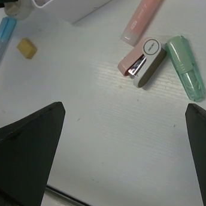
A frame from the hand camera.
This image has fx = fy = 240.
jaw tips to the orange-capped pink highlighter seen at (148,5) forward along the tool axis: 20.1 centimetres.
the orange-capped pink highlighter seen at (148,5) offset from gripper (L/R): Right 2.6 centimetres.
